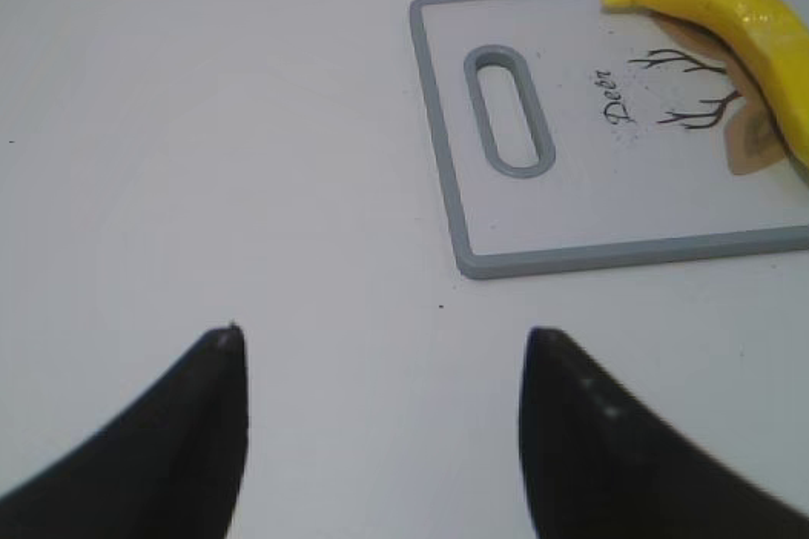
<question>My fingers vs the banana at x=731, y=6: how far apart, left to right in inches?</question>
<answer>9 in to the right</answer>
<question>My fingers vs the cutting board at x=605, y=138: how far apart, left to right in inches?</question>
<answer>5 in to the right</answer>
<question>How far past the fingertips, in the pointing direction, is the banana at x=731, y=6 in inches?</question>
<answer>15 in</answer>
<question>How far is the cutting board at x=605, y=138 beyond where the jaws currently end, along the gripper axis in inches?</question>
<answer>13 in</answer>
